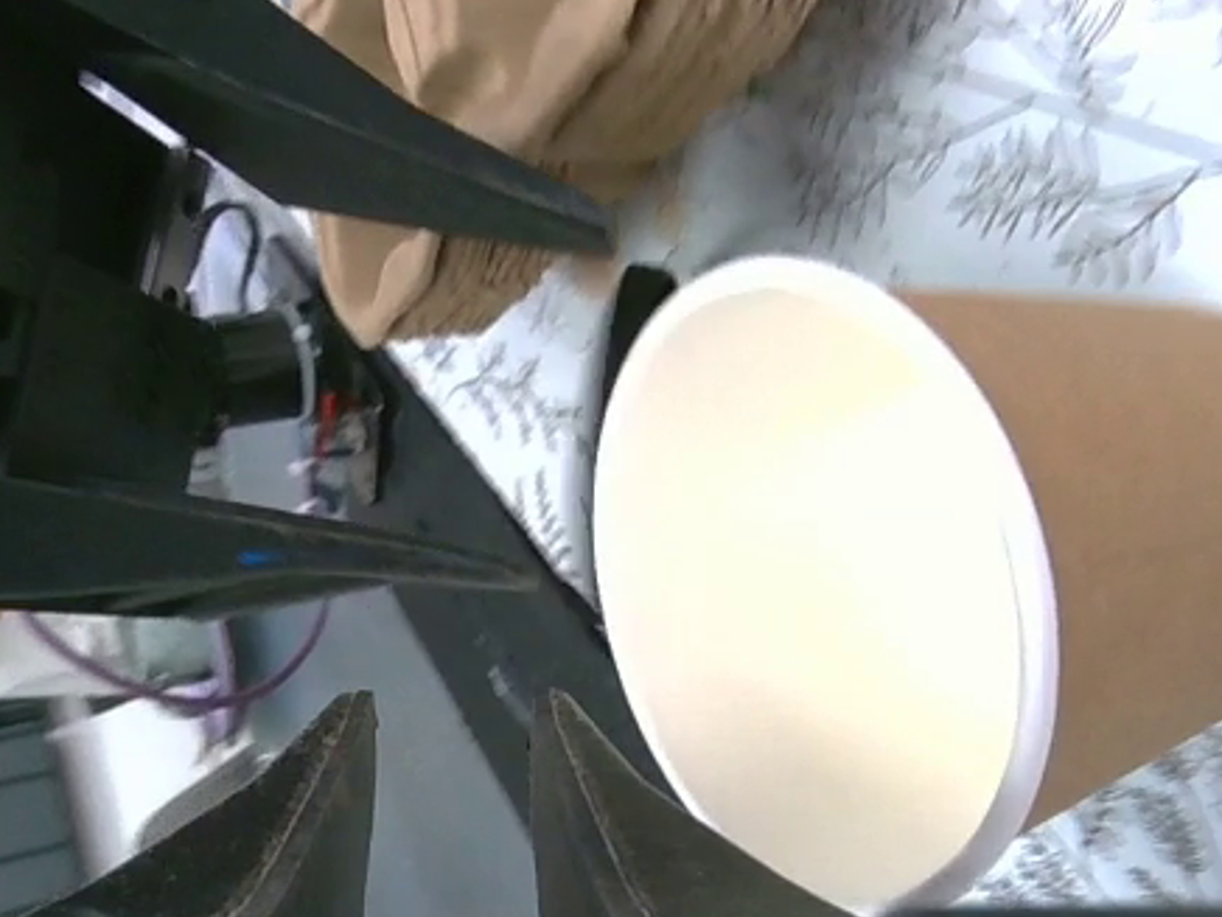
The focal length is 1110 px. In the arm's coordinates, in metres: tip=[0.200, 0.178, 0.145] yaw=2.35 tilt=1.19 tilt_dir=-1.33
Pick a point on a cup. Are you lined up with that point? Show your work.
Cup: pixel (1128, 458)
Where the gripper would land, going straight down: (795, 640)
Error right in the picture ≈ 0.042 m
Error up in the picture ≈ 0.040 m
Picture right, in the arm's axes = (cos(yaw), sin(yaw)) = (cos(2.35), sin(2.35)) = (-0.703, 0.711)
Picture up, in the arm's axes = (-sin(yaw), cos(yaw)) = (-0.711, -0.703)
Move = error right * picture right + error up * picture up = 0.042 * (-0.703, 0.711) + 0.040 * (-0.711, -0.703) = (-0.058, 0.002) m
Goal = tip + move = (0.200, 0.178) + (-0.058, 0.002) = (0.142, 0.180) m
Length of the move = sqrt((-0.058)^2 + 0.002^2) = 0.058 m
Lined up (within 0.02 m)? 0.058 >= 0.02, so no
